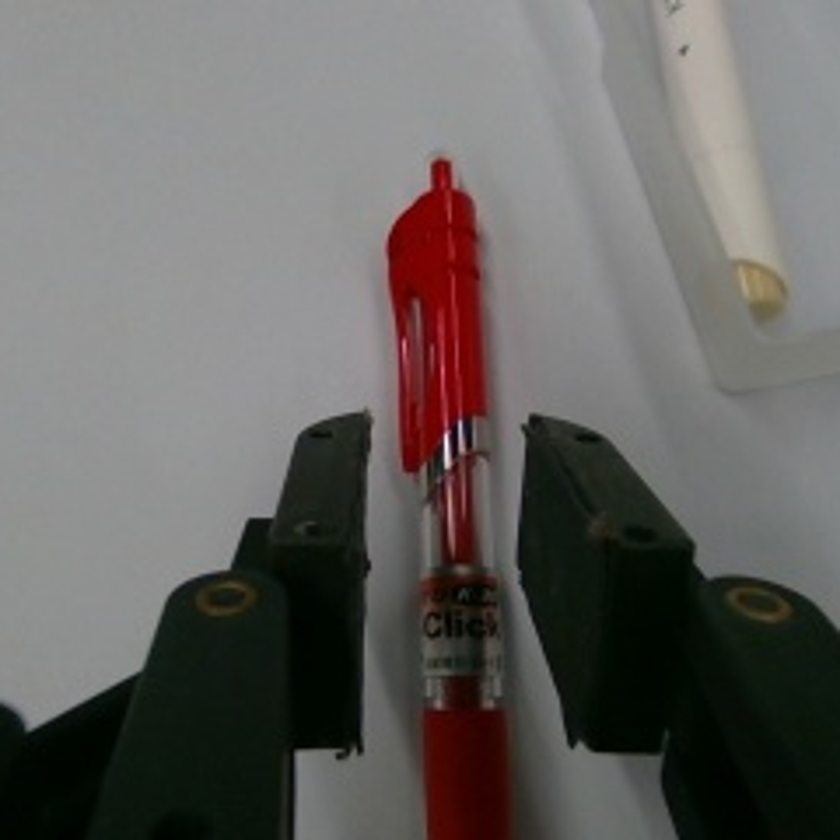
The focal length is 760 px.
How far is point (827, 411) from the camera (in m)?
0.123
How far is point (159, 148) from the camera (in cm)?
15.8
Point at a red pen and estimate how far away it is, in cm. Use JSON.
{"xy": [435, 236], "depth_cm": 13.1}
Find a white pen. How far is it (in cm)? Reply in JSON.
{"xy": [701, 85], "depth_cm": 13.2}
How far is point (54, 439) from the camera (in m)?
0.138
